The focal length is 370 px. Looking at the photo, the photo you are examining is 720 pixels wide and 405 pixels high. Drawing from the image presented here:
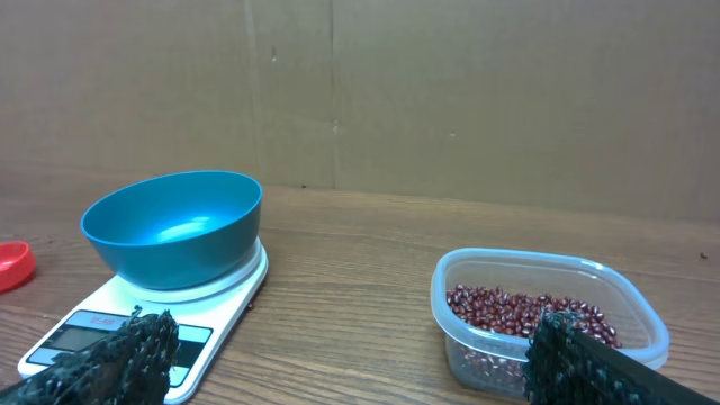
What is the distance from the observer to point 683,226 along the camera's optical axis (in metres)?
0.526

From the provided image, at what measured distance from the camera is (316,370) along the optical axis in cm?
30.6

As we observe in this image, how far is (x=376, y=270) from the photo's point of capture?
0.433 metres

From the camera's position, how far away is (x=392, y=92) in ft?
1.863

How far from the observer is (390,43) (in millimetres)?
540

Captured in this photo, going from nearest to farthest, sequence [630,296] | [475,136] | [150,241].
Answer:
[630,296], [150,241], [475,136]

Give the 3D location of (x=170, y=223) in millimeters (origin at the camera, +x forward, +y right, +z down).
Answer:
(430, -221, 27)

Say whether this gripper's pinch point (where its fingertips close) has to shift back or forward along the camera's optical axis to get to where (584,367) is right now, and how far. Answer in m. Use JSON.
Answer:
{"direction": "back", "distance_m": 0.020}

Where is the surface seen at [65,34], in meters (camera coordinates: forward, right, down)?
(0.644, -0.518, -0.296)

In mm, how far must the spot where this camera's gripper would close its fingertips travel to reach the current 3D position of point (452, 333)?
184

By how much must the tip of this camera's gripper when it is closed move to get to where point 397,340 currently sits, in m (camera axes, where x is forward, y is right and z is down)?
(0.242, 0.038, 0.094)

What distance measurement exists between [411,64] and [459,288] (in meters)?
0.355

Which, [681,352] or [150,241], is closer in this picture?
[681,352]

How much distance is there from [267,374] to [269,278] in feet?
0.434

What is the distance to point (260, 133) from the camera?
0.642 metres

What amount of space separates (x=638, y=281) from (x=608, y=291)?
0.490 ft

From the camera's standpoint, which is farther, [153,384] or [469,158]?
[469,158]

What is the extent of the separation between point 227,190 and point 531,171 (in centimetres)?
44.9

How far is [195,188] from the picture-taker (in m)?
0.440

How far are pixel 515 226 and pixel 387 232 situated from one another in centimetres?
18.9

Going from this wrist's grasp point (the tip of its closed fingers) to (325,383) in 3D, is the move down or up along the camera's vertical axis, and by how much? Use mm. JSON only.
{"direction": "down", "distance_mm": 113}

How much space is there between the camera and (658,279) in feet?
1.366

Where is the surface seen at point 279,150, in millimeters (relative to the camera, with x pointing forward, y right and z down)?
(648, -137, -89)

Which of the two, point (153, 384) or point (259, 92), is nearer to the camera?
point (153, 384)

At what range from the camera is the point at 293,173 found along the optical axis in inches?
26.05

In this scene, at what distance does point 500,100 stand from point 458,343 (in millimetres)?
396

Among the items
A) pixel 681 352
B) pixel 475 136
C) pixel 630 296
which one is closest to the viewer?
pixel 630 296
